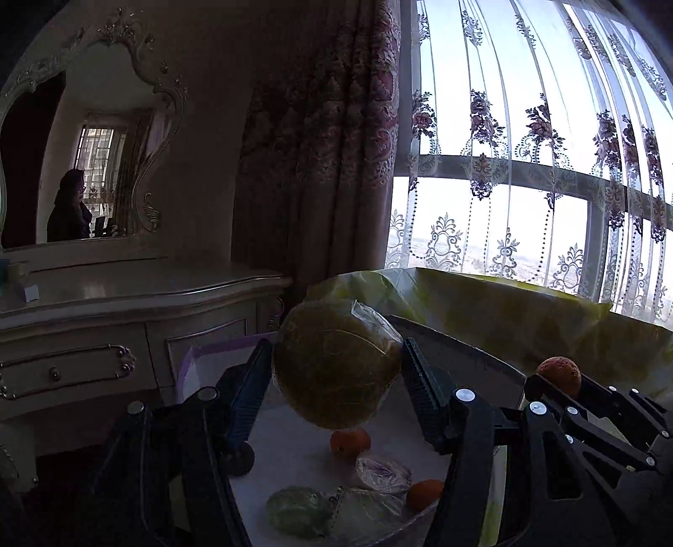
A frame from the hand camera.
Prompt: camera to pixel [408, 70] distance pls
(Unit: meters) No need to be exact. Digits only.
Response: 0.64

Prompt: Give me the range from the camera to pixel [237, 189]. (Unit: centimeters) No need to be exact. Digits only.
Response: 89

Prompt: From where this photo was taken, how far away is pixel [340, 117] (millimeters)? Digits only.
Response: 554

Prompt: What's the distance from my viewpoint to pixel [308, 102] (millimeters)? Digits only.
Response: 616

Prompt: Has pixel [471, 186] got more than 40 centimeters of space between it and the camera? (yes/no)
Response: yes

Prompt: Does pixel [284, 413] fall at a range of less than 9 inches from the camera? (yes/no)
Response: no

